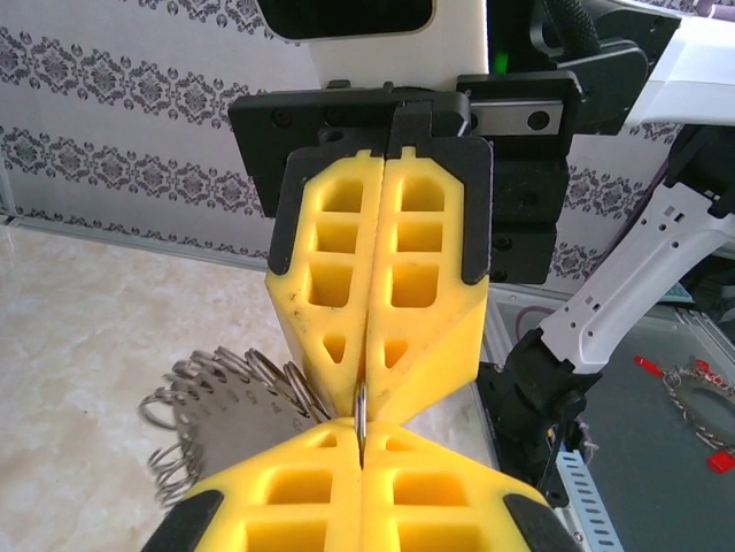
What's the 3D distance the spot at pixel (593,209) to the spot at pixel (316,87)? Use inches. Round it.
19in.

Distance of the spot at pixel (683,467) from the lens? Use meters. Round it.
0.59m.

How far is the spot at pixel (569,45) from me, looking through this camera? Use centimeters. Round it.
19cm.

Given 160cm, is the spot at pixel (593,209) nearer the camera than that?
Yes.

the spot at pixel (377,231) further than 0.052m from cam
Yes.

